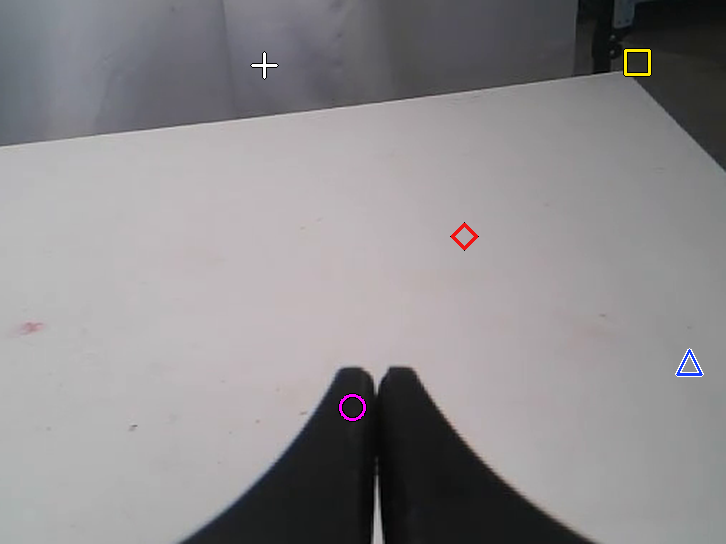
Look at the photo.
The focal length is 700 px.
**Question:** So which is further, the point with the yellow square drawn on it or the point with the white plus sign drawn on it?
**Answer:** point with the yellow square drawn on it

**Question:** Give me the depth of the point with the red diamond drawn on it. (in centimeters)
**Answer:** 47

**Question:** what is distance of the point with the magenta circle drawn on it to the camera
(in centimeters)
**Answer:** 10

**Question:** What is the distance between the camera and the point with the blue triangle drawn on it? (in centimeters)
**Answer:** 36

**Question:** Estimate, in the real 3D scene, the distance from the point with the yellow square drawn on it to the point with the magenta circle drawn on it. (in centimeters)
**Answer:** 264

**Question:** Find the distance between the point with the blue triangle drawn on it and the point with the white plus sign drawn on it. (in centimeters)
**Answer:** 58

